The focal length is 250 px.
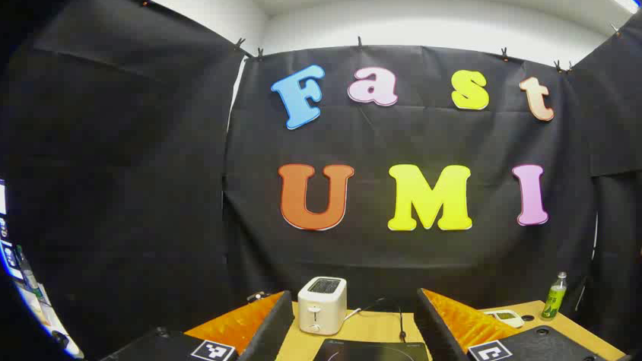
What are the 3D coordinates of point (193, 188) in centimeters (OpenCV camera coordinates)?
(-53.1, 3.3, 91.0)

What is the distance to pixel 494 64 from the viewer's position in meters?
0.912

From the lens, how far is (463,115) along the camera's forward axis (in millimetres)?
907

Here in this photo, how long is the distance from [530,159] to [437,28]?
109.2cm

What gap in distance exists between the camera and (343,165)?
3.252 feet

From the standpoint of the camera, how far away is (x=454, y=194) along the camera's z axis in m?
0.857

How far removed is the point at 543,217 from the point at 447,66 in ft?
3.086

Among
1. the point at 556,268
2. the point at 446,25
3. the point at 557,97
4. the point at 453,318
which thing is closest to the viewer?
the point at 453,318

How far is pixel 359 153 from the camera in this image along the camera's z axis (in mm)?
990

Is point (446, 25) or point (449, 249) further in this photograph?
point (446, 25)

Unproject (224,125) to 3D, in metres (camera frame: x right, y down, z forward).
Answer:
(-0.471, -0.295, 1.077)

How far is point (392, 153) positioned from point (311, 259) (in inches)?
23.17

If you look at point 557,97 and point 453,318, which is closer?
point 453,318

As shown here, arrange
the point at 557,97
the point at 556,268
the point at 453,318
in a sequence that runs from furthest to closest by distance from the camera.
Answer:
the point at 557,97 > the point at 556,268 > the point at 453,318

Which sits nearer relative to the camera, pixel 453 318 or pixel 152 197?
pixel 453 318

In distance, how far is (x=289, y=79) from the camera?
1141mm

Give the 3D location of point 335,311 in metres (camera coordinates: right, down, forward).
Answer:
(0.025, 0.417, 0.589)

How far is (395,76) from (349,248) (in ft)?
3.012

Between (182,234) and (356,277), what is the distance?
0.713 metres

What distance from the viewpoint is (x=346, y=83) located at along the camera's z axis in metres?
1.078

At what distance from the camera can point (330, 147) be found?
1021 millimetres

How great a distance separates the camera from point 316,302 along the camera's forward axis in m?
0.588

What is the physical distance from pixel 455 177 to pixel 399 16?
1.339m
